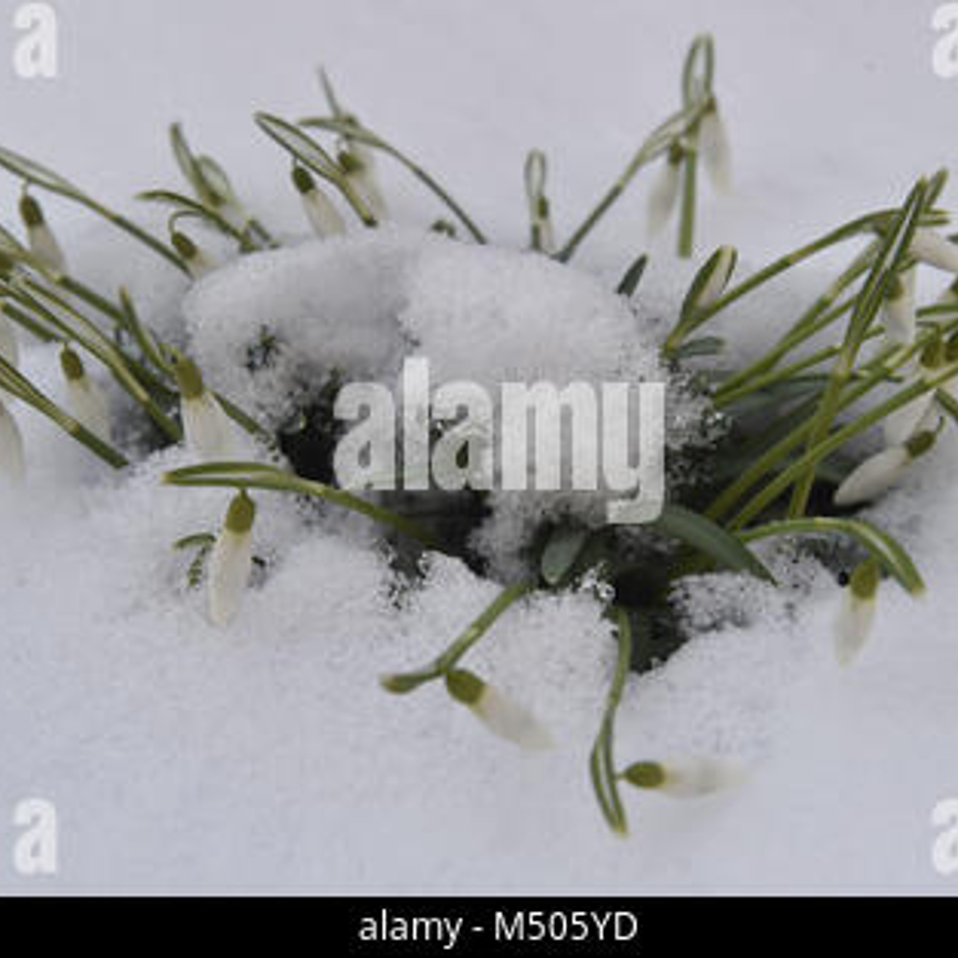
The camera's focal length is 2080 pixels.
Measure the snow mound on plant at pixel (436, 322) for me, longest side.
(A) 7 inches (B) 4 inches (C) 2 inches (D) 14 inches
(B)

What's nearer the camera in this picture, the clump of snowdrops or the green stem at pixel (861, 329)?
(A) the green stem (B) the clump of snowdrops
(A)

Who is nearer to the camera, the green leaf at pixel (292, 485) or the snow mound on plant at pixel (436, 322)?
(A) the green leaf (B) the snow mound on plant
(A)

